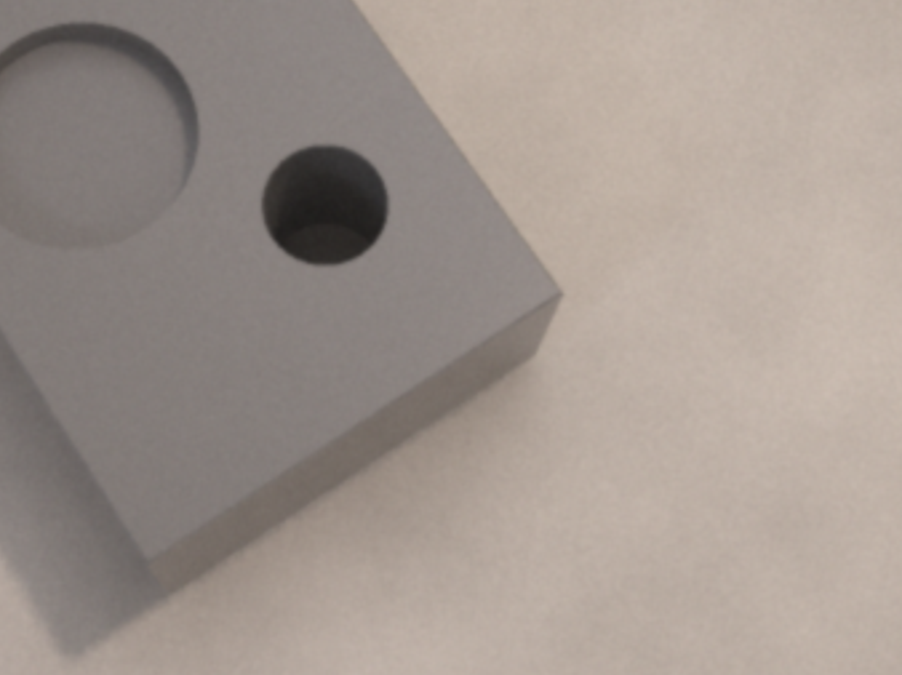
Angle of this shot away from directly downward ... 14 degrees
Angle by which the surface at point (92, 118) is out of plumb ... 90 degrees
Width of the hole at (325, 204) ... 17 mm
